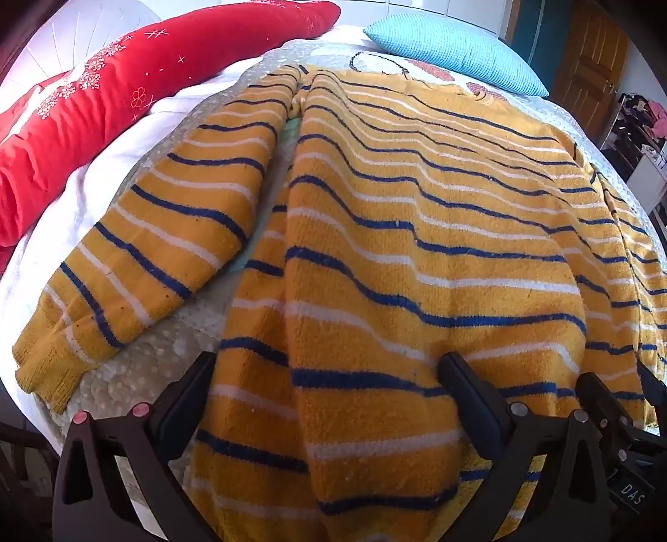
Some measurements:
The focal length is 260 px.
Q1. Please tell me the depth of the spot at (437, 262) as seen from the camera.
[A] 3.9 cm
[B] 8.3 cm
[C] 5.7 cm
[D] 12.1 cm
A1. [D]

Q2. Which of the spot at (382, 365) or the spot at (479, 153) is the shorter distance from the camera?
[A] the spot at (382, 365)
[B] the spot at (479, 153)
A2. [A]

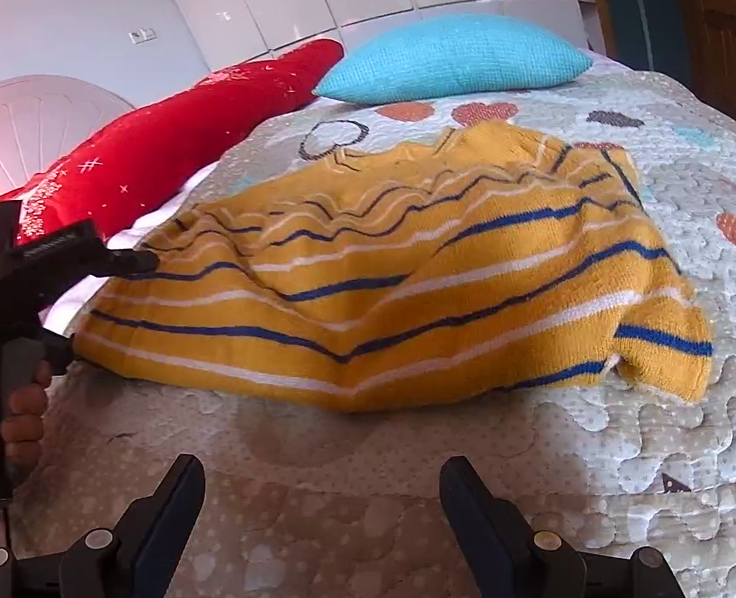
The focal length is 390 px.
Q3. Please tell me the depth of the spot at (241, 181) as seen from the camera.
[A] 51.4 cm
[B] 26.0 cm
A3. [A]

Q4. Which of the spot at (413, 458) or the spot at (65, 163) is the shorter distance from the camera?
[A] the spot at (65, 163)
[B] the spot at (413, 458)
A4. [B]

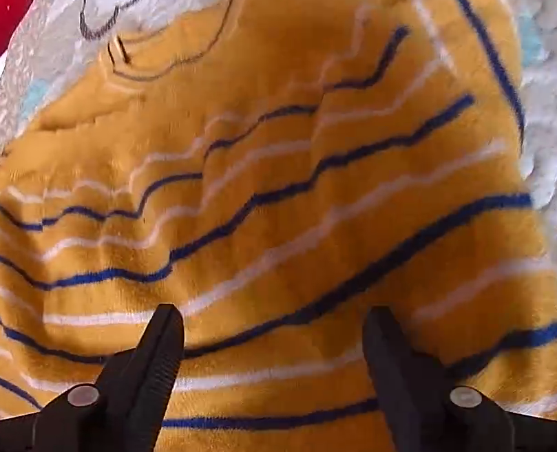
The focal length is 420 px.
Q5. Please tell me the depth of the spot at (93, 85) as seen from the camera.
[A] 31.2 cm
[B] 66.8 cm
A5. [A]

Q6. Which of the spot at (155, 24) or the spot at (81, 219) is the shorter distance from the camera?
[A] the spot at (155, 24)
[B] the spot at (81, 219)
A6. [B]

